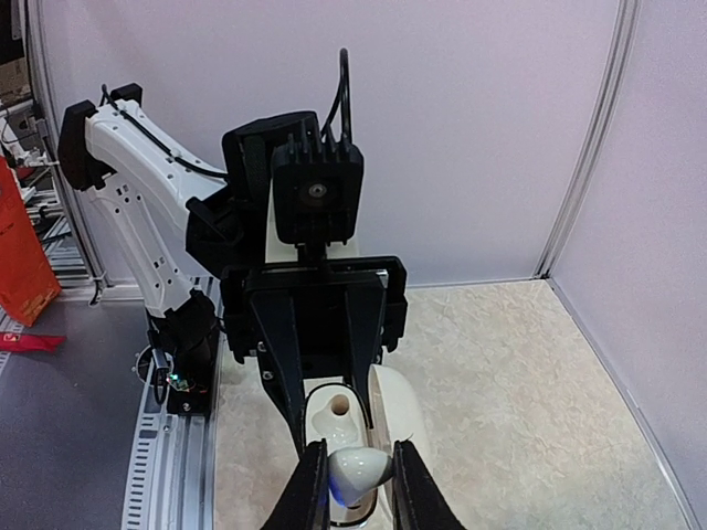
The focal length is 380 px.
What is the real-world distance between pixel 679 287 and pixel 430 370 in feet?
1.522

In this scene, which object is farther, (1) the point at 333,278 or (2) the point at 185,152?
(2) the point at 185,152

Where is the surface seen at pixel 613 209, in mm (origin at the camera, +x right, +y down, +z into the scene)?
(517, -108, 627)

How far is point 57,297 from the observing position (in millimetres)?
640

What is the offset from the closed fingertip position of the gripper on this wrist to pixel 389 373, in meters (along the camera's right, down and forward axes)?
(0.010, -0.016, 0.030)

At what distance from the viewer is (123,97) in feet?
1.094

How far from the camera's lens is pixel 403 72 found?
0.540m

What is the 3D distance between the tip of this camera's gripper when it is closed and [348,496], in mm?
12

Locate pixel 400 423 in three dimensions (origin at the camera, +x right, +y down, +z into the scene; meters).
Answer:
(0.014, 0.048, 0.106)

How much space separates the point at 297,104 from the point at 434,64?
22.8 cm

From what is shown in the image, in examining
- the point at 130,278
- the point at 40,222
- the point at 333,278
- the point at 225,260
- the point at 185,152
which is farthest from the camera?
the point at 40,222

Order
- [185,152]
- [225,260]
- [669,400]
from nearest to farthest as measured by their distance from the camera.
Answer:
[225,260]
[185,152]
[669,400]

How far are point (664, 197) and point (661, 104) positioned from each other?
166 mm

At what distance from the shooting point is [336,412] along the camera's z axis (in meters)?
0.128

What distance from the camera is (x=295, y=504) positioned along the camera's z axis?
0.063 m

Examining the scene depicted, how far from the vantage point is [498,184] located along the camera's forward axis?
0.700m

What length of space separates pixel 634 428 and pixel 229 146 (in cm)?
74.1

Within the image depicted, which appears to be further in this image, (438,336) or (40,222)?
(40,222)

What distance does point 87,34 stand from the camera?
0.405 meters

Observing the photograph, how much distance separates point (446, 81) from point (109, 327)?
0.746 meters

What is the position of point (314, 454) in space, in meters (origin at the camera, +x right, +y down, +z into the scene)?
(-0.010, 0.046, 0.083)

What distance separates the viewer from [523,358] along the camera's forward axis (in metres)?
0.630

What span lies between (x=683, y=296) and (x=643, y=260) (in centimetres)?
11.3

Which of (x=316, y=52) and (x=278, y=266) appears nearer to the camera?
(x=278, y=266)

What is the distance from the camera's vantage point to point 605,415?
0.524 m

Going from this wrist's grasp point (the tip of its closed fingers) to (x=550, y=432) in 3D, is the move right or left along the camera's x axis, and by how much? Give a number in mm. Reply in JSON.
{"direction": "right", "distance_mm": 312}

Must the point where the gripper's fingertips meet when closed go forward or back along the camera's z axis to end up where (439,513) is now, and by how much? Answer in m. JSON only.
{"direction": "back", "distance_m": 0.035}
